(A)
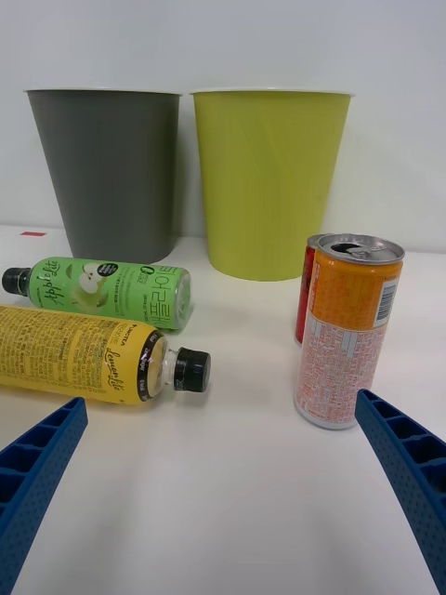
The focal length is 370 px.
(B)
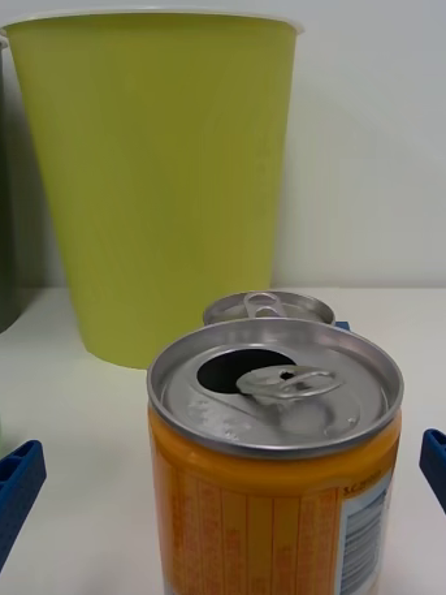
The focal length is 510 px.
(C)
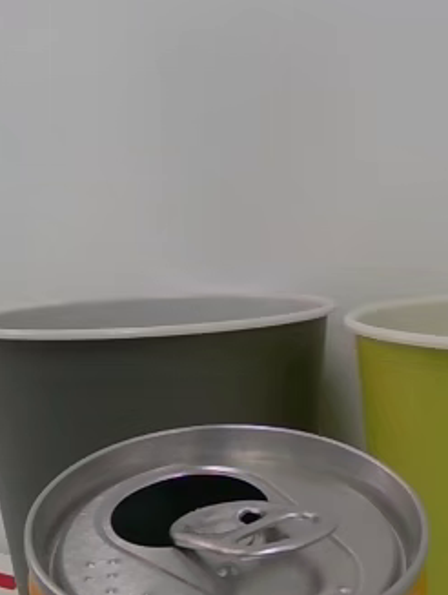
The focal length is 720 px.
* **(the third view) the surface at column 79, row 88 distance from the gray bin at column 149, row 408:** 295 millimeters
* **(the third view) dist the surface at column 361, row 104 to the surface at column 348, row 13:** 52 millimeters
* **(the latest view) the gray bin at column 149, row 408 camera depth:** 311 millimeters
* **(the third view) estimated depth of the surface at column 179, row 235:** 495 millimeters
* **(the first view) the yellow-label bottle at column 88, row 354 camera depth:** 255 millimeters
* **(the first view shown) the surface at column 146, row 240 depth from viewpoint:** 526 millimeters
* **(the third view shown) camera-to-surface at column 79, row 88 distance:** 521 millimeters
